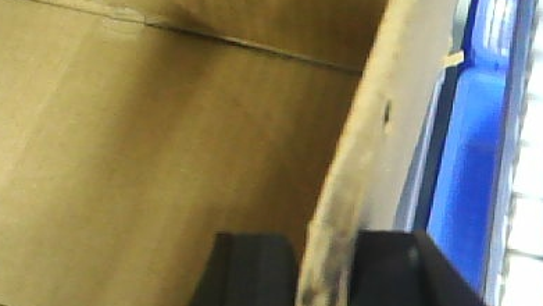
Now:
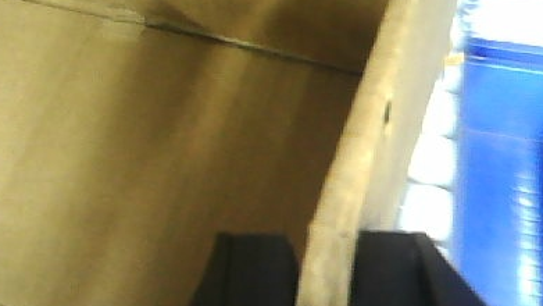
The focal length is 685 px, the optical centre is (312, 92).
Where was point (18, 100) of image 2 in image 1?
[17, 100]
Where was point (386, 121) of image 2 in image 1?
moved
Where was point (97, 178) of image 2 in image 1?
[96, 178]
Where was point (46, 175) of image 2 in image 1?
[44, 175]
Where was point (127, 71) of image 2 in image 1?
[125, 70]
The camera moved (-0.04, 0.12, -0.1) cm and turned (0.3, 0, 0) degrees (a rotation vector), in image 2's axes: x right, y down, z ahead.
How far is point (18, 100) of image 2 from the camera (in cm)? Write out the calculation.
Match in image 1: (17, 100)
Lens distortion: small
With the camera's turn undone = (17, 100) rotated by (-0.3, 0, 0) degrees = (17, 104)
Parallax in y = 104 − 100 = 4 px, too small to triangulate
Depth ≈ 33.7 cm
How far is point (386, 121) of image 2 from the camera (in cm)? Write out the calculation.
Match in image 1: it moved, so can't triangulate
Depth ≈ 11.7 cm
